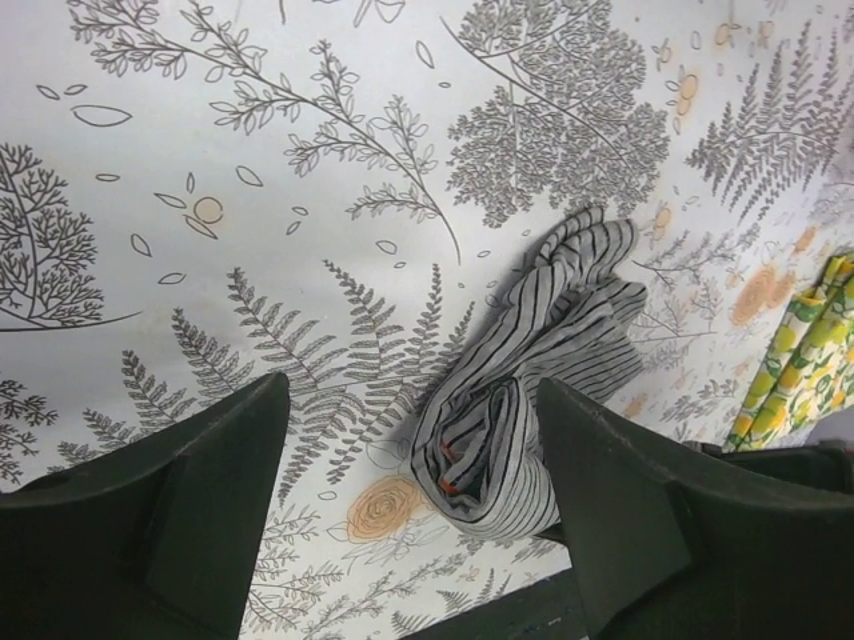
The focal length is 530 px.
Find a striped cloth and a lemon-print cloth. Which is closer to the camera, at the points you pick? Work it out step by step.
Striped cloth: pixel (562, 326), depth ≈ 22.7 cm
Lemon-print cloth: pixel (805, 376), depth ≈ 43.2 cm
Depths: 22.7 < 43.2
Answer: striped cloth
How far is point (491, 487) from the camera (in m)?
0.20
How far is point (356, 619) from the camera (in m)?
0.28
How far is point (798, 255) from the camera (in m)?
0.36
